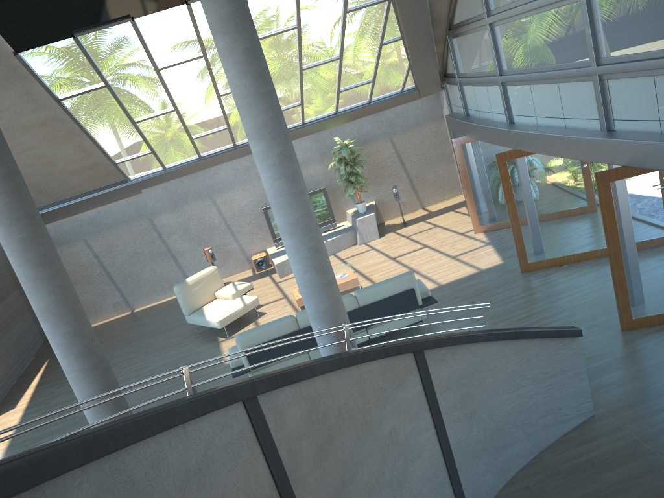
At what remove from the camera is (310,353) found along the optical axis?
801cm

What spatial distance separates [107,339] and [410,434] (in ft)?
32.0

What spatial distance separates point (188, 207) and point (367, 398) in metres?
10.5

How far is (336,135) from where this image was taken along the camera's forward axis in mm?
13733

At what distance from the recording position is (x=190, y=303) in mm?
10893

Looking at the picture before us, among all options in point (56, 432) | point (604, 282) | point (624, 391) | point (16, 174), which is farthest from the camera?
point (56, 432)

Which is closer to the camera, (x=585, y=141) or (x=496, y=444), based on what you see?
(x=496, y=444)

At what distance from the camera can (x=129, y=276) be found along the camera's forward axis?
13.6 metres

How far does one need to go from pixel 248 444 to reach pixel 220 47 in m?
3.54

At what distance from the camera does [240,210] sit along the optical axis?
1371 cm

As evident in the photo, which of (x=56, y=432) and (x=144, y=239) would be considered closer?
(x=56, y=432)

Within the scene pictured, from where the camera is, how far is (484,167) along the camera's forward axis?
1111cm

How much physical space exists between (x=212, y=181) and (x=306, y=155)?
2.30 m

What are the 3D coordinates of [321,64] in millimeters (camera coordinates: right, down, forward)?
(-179, -3293, 10264)

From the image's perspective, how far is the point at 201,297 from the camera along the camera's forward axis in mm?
11046

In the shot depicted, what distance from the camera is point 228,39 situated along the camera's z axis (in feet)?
15.9

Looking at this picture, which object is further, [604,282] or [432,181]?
[432,181]

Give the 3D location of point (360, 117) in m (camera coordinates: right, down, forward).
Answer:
(0.64, -2.95, 12.85)

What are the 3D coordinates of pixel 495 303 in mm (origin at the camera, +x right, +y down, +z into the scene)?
(2418, 800, 8493)

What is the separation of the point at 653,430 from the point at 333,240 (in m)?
8.63

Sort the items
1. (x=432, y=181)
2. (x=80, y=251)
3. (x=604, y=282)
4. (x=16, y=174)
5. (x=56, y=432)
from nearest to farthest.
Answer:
(x=16, y=174)
(x=604, y=282)
(x=56, y=432)
(x=80, y=251)
(x=432, y=181)

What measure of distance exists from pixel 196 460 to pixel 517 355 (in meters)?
3.59

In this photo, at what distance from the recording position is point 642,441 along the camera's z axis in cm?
513
